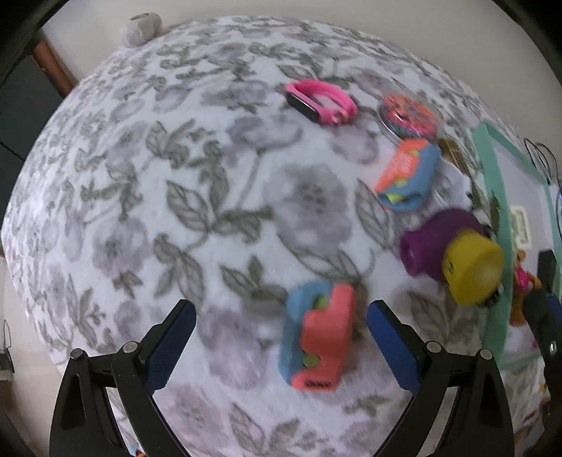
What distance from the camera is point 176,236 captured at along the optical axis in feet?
0.50

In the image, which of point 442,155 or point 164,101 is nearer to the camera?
point 442,155

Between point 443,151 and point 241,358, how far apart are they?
0.866ft

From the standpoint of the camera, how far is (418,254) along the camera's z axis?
0.394ft

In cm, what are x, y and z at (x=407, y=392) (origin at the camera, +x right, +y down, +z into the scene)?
(10.2, 12.1, 11.9)

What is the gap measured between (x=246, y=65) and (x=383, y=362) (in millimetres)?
336

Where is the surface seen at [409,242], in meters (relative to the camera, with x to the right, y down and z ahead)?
(0.085, 0.000, 0.124)

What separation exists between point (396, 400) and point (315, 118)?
0.25 m

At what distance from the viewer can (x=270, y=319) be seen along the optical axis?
13.7 cm

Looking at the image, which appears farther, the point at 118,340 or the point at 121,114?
the point at 121,114

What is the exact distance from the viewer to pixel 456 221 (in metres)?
0.10

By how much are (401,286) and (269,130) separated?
167mm

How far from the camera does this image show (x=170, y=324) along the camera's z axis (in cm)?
8.2

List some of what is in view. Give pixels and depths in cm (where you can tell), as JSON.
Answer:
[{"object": "round pink-and-orange case", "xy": [407, 114], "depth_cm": 14.8}, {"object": "floral bedspread", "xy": [141, 211], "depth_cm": 15.7}, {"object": "pink smartwatch", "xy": [321, 101]}, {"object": "coral-and-blue toy block", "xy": [318, 337], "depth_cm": 11.0}, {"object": "yellow lid", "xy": [453, 258], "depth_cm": 9.3}, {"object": "teal-rimmed tray", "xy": [491, 182]}]

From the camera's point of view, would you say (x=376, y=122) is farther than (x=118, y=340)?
Yes

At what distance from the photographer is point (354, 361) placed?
0.13 metres

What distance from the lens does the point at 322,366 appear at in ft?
0.35

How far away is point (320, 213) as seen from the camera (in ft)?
0.50
